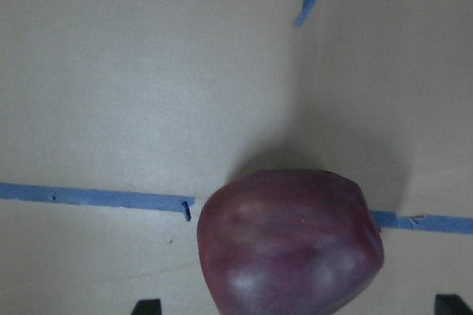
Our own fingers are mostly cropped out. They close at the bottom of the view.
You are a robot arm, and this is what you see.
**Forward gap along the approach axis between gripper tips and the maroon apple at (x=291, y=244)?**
1.6 in.

